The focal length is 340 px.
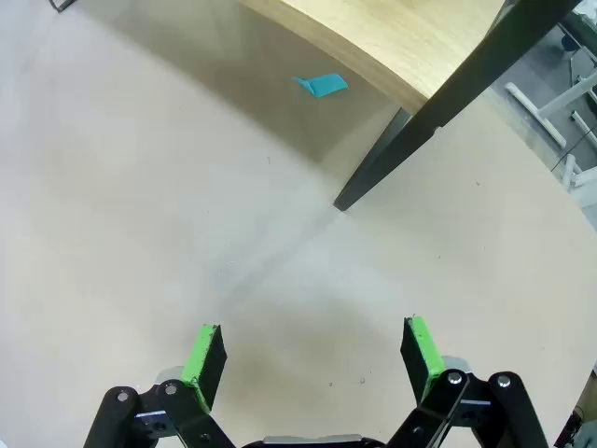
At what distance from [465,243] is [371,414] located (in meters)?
0.172

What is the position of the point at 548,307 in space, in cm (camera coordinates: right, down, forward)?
(26.7, 8.0, 28.3)

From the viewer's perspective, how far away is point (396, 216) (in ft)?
0.899

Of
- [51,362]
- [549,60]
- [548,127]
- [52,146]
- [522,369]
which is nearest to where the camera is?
[51,362]

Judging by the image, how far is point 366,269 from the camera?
26.4 cm

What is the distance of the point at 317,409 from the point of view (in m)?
0.243

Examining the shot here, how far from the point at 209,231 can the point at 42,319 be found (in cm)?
17.3

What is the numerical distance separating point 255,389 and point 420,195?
212 millimetres

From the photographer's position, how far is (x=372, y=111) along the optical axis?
0.286 m

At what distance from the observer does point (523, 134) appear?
4.050ft

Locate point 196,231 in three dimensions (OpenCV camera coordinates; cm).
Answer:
(-7.9, -0.1, 25.2)

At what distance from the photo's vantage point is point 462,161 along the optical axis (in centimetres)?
29.1

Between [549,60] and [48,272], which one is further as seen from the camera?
[549,60]

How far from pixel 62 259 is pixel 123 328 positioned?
0.081 m

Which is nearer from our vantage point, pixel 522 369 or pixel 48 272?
pixel 48 272

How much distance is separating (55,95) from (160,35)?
12.3cm

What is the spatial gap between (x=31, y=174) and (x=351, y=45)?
298 millimetres

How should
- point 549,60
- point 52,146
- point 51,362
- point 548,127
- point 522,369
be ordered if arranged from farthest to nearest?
point 549,60 > point 548,127 > point 522,369 > point 52,146 > point 51,362

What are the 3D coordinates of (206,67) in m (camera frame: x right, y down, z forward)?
(-0.084, -0.151, 0.274)

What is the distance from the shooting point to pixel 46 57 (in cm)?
25.6

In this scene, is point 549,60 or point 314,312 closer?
point 314,312

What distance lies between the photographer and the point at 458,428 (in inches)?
10.00

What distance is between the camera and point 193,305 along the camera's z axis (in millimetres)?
244
